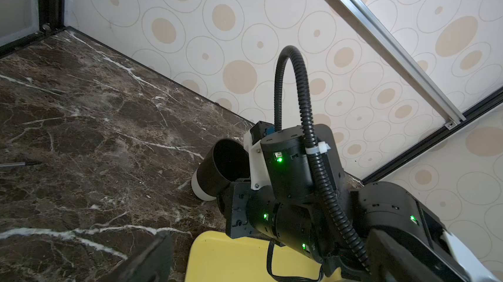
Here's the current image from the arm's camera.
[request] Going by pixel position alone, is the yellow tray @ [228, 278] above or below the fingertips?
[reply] The yellow tray @ [228, 278] appears below the fingertips in the picture.
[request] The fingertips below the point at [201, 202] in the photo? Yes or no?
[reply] Yes.
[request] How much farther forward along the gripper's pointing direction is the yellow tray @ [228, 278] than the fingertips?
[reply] 13.1 cm ahead.
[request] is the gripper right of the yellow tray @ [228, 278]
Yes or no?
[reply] yes
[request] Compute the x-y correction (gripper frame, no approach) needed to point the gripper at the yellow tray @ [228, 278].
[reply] It's 6.7 cm left and 26.7 cm down.
